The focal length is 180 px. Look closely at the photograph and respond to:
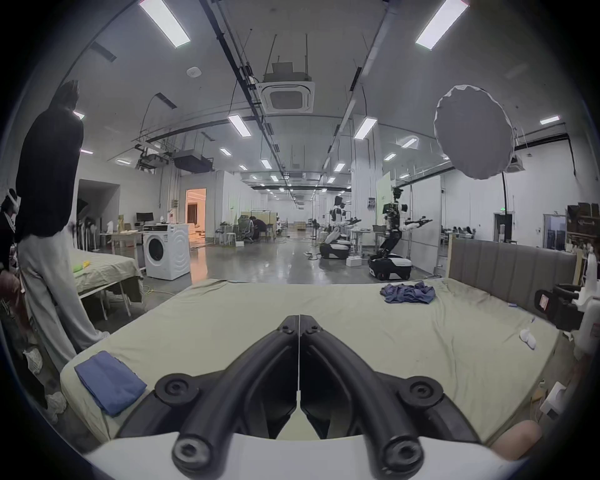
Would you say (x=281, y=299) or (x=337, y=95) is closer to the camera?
(x=281, y=299)

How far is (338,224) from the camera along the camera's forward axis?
4.25 metres

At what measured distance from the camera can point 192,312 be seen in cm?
67.7

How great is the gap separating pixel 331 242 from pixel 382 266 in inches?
78.26

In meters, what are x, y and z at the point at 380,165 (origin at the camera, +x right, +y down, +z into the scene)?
(3.075, -2.908, 5.993)

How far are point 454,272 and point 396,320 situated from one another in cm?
96.6

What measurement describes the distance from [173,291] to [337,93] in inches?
265.30

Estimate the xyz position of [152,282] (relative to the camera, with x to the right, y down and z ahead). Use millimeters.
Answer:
(-2188, 611, 1993)

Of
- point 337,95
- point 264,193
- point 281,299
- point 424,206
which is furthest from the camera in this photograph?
point 264,193

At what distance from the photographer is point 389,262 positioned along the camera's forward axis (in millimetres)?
2576

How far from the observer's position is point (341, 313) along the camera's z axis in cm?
75.4

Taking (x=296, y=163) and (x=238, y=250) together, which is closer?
(x=238, y=250)

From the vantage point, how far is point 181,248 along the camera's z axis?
2.45 meters

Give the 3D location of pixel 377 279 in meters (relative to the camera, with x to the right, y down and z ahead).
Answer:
(1.262, 0.641, 2.699)

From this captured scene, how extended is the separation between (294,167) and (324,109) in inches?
149.10

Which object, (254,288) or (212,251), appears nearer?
(254,288)

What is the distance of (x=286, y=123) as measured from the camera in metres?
6.38

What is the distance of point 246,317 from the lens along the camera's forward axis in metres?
0.70

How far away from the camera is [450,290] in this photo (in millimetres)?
892

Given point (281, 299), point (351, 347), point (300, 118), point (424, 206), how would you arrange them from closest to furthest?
point (351, 347)
point (281, 299)
point (424, 206)
point (300, 118)

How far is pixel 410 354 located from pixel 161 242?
294.4cm

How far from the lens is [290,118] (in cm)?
608.7

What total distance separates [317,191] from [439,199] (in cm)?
614.0
